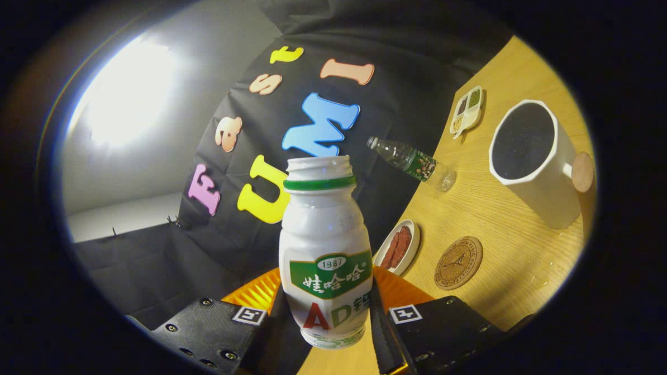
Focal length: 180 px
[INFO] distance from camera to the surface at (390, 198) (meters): 0.718
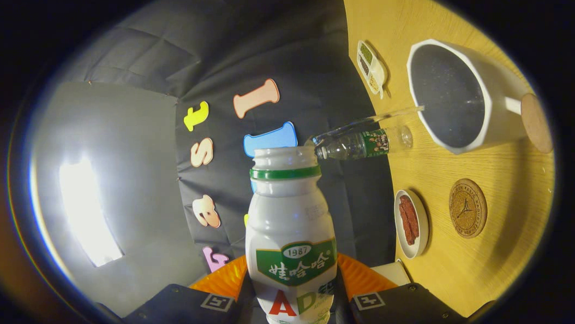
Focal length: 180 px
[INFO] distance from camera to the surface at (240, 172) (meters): 0.889
